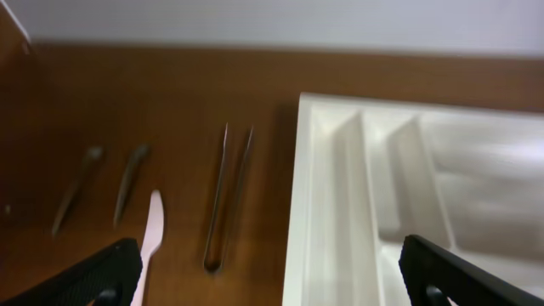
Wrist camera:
Does the TCP fall short of the white plastic knife near (152,234) after 400 mm along its heading? True or false? false
Is it a move to the right to line the TCP up with the white plastic knife near (152,234)? True or false? false
